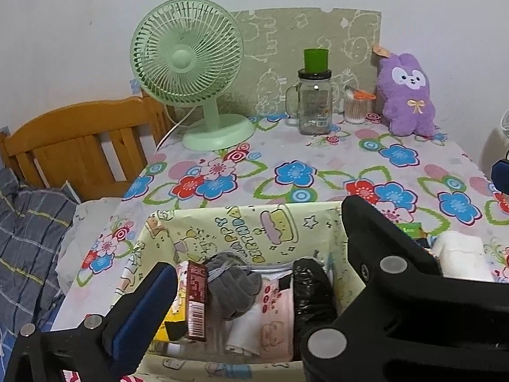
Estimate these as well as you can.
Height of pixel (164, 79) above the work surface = 17.6 cm
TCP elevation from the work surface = 15.4 cm
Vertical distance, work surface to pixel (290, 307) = 3.8 cm
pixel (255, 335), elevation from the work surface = 2.0 cm
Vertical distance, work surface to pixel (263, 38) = 20.8 cm
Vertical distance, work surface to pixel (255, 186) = 0.0 cm
